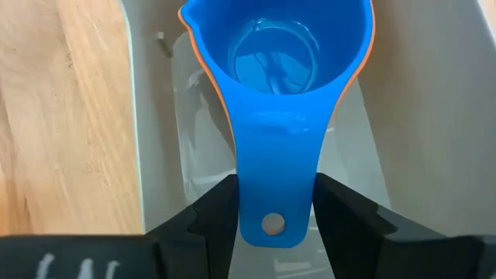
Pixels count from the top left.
Find the gripper displacement, left-right and up-down in the camera view, that aligns it with the blue measuring cup. I need it in cm. Format: JSON Count right and down as positive.
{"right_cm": 0.6, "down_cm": -5.4}
In the direction the gripper is pointing, how far off is the blue measuring cup, in cm? Format: JSON
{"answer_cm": 3.8}
